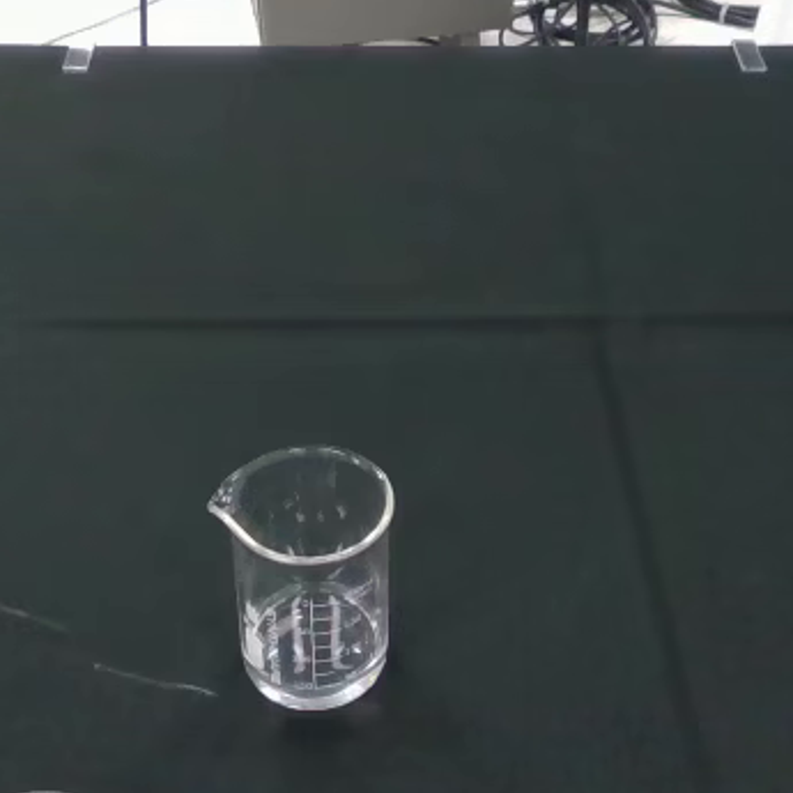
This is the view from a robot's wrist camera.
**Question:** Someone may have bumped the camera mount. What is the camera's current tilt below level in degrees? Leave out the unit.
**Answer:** 41

